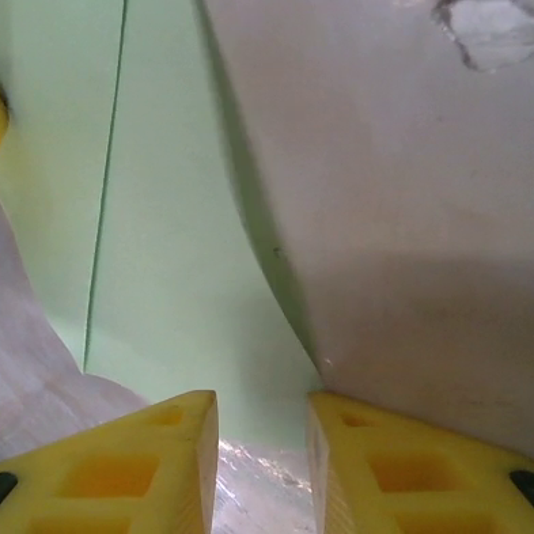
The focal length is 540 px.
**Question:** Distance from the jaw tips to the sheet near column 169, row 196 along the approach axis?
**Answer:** 1.8 centimeters

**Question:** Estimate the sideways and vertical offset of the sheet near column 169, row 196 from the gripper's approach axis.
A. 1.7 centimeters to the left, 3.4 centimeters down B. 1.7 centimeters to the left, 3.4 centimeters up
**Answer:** B

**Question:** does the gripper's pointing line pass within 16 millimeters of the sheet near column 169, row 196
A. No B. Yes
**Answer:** A

